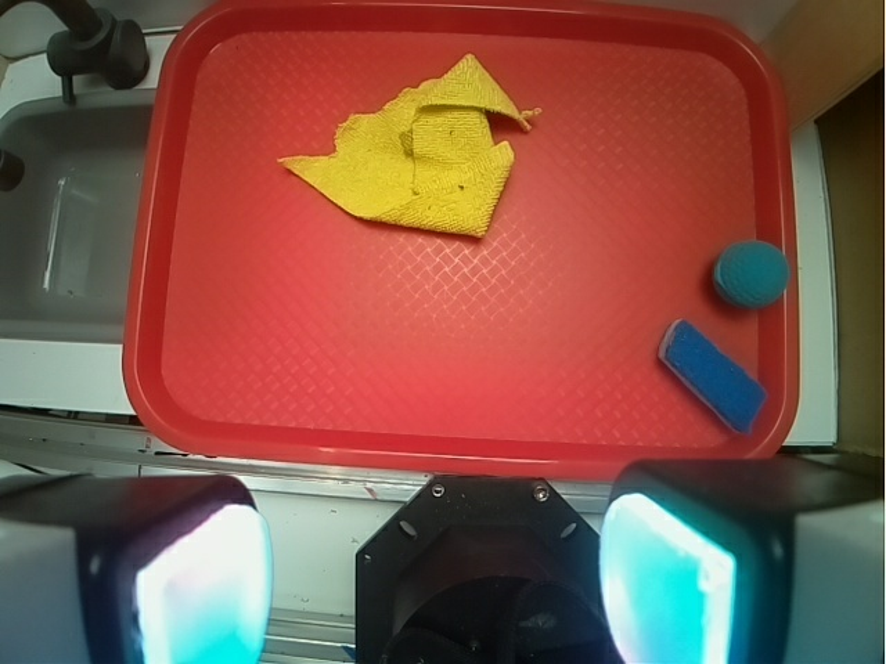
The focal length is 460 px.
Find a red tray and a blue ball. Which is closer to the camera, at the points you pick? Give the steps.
Red tray: pixel (417, 417), depth ~ 27.7 cm
Blue ball: pixel (749, 273), depth ~ 25.0 cm
Compare the depths: 25.0 < 27.7
Closer to the camera: blue ball
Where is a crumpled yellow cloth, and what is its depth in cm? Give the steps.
Location: (411, 168)
Edge pixels: (365, 219), (480, 64)
Span in pixels = sqrt((480 - 365)**2 + (219 - 64)**2) = 193 px
Actual span ~ 12.1 cm
Distance = focal length * actual span / span in pixels = 460 * 12.1 / 193 = 28.8 cm
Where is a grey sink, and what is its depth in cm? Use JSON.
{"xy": [69, 222], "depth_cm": 30.4}
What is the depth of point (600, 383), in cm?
27.7
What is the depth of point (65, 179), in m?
0.305
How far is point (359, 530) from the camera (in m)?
0.275
